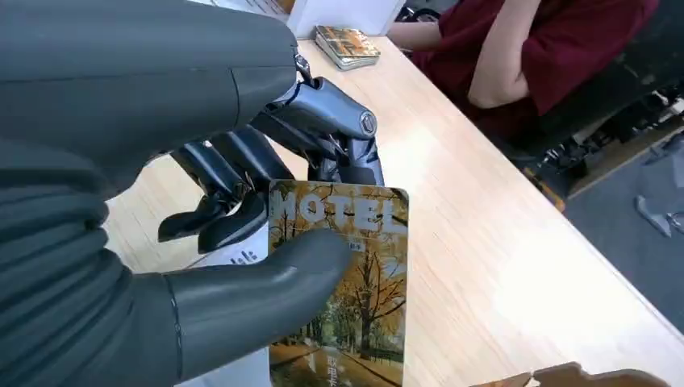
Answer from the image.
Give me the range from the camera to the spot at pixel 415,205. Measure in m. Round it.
Close to 0.33 m.

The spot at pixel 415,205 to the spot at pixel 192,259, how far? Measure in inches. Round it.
Best guess: 8 in.

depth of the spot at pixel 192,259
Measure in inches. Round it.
Somewhere near 8 in.

